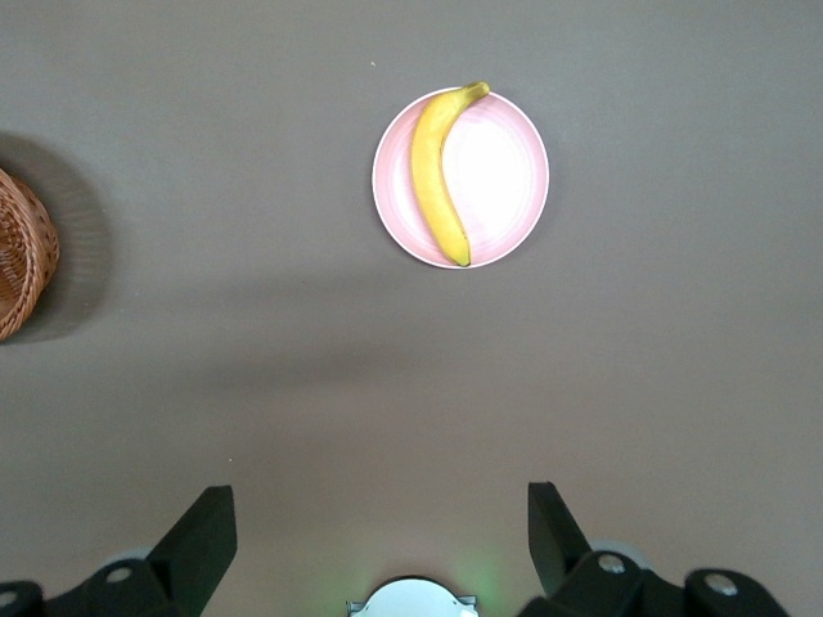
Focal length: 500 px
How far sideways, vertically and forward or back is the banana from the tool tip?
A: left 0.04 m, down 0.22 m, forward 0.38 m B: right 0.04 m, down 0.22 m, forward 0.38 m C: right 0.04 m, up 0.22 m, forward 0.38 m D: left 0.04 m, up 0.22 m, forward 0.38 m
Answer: C
